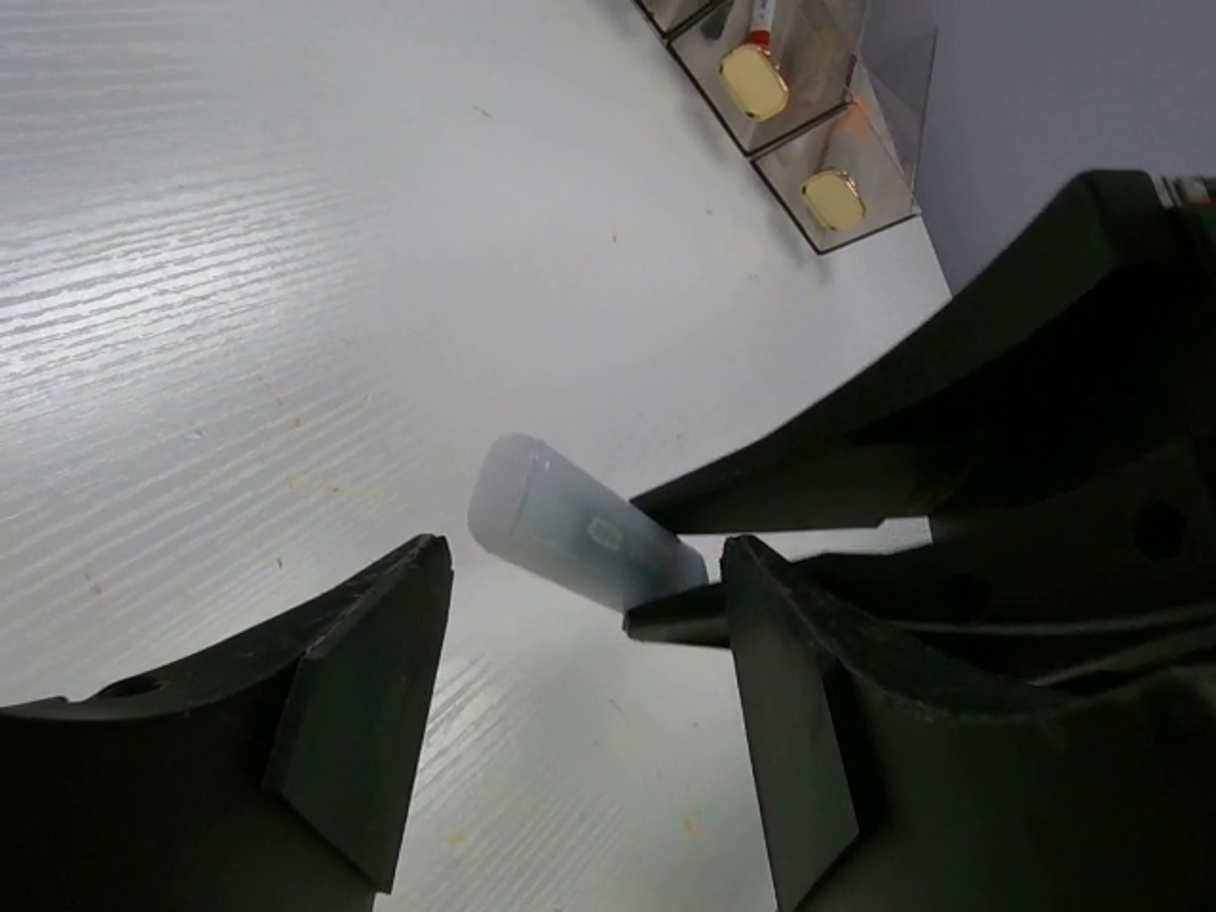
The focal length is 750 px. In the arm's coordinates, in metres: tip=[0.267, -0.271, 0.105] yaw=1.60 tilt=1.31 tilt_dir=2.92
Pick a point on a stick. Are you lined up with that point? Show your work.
Stick: pixel (572, 538)
Where the gripper would land, going straight down: (584, 547)
Offset right in the picture ≈ -0.007 m
Offset up in the picture ≈ 0.000 m
Picture right, in the arm's axes = (cos(yaw), sin(yaw)) = (cos(1.60), sin(1.60)) = (-0.029, 1.000)
Picture up, in the arm's axes = (-sin(yaw), cos(yaw)) = (-1.000, -0.029)
Move = offset right · picture right + offset up · picture up = -0.007 · (-0.029, 1.000) + 0.000 · (-1.000, -0.029) = (0.000, -0.007) m
Target = tip + move = (0.267, -0.271) + (0.000, -0.007) = (0.267, -0.278) m
Distance to move = √(0.000² + (-0.007)²) = 0.007 m
Lined up (within 0.02 m)? 0.007 < 0.02, so yes
